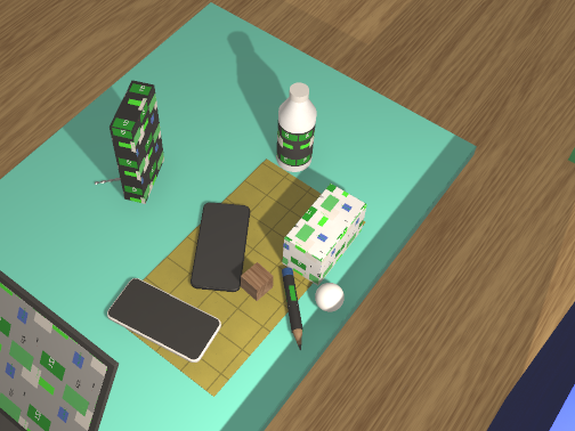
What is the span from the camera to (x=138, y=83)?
1.196m

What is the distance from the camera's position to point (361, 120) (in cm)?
141.3

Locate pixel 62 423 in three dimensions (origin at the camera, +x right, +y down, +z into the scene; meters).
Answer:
(-0.283, 0.262, 1.018)

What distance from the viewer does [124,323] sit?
1166 millimetres

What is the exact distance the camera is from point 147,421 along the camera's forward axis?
1096 millimetres

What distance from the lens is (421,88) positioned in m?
2.502

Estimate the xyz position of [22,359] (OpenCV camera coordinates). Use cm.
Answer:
(-33.4, 18.2, 102.0)

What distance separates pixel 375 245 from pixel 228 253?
0.760 feet

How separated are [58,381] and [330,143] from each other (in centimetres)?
61.9

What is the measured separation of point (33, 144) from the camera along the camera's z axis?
7.595 feet

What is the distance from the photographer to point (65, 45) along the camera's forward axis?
8.338ft

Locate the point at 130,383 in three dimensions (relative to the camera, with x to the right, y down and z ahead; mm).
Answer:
(-218, 234, 1125)

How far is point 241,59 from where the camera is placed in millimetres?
1483

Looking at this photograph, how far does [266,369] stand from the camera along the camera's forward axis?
1.145m
